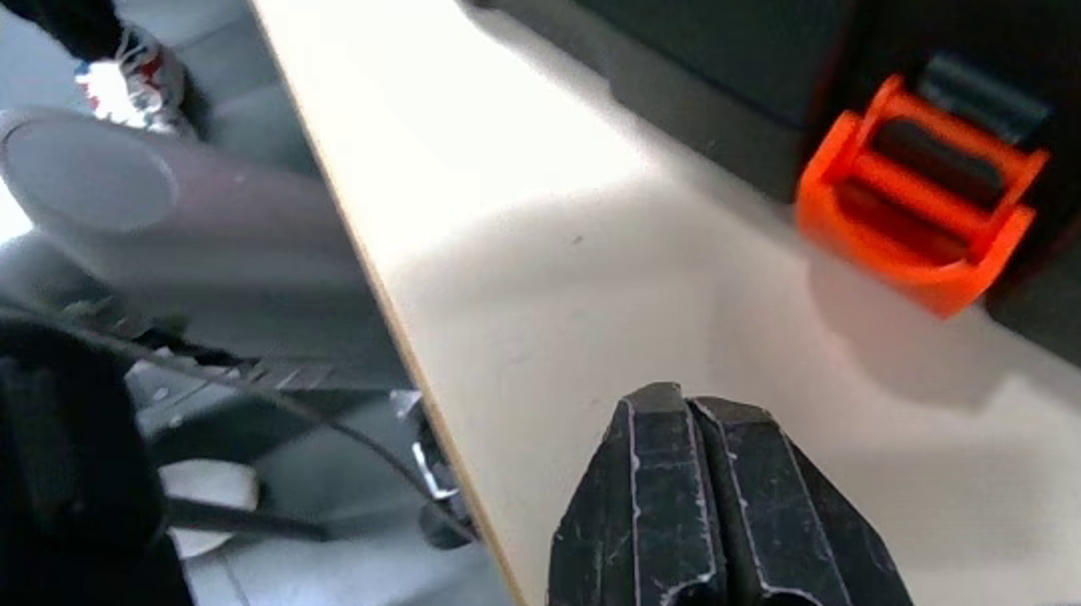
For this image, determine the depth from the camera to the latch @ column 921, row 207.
The latch @ column 921, row 207 sits 10.8 cm from the camera.
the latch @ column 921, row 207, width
Width-wise, the latch @ column 921, row 207 comes in at 2.9 cm.
